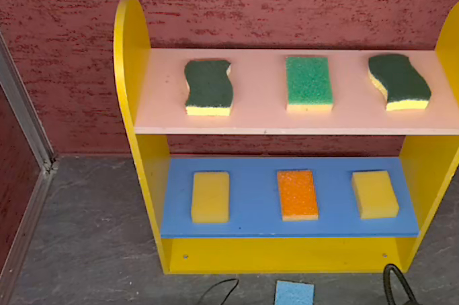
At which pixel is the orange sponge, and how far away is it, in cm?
(298, 198), 94.3 cm
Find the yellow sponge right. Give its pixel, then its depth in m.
(377, 198), 0.937 m
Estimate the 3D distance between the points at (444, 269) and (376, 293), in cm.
16.2
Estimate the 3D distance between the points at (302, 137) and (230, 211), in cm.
39.1
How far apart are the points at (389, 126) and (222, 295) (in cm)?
49.1
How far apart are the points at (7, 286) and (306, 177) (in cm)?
68.5
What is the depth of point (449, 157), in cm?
75.9
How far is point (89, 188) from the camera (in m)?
1.19
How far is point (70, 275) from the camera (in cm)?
102.8
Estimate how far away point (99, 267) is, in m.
1.04
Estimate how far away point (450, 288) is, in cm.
100.9
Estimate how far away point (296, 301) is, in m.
0.97
